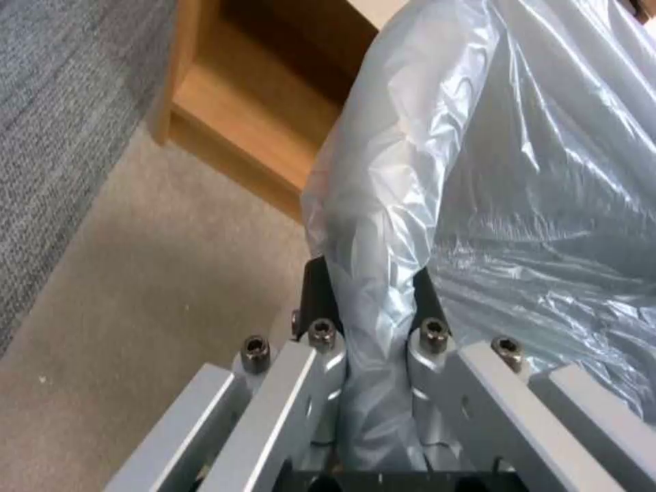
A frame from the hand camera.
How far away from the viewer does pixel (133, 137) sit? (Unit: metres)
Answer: Around 0.456 metres.
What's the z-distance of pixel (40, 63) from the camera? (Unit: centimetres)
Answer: It's roughly 42.3 centimetres from the lens.
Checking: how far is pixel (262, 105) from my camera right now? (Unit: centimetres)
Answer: It's roughly 51.6 centimetres from the lens.
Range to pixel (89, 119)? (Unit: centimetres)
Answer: 43.2 centimetres, roughly.
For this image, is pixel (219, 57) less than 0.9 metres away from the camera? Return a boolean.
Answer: true
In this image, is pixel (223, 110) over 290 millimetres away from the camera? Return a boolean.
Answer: true
